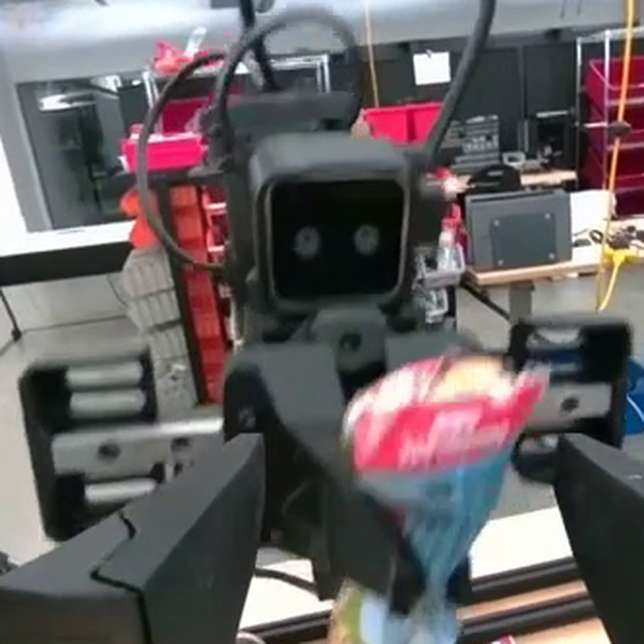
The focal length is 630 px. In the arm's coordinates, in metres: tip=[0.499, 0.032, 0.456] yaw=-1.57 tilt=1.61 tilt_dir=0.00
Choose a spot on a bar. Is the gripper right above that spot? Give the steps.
Bar: at (436, 436)
Where the gripper would land: (410, 456)
Offset right in the picture ~ 0.004 m
Offset up in the picture ~ -0.003 m
Picture right, in the arm's axes = (cos(yaw), sin(yaw)) = (cos(-1.57), sin(-1.57)) = (0.001, -1.000)
Picture up, in the arm's axes = (-sin(yaw), cos(yaw)) = (1.000, 0.001)
Move = offset right * picture right + offset up * picture up = 0.004 * (0.001, -1.000) + (-0.003) * (1.000, 0.001) = (-0.003, -0.004) m
Goal = tip + move = (0.499, 0.032) + (-0.003, -0.004) = (0.496, 0.028) m
Length of the move = sqrt((-0.003)**2 + (-0.004)**2) = 0.005 m
Lined up (within 0.02 m)? 0.005 < 0.02, so yes
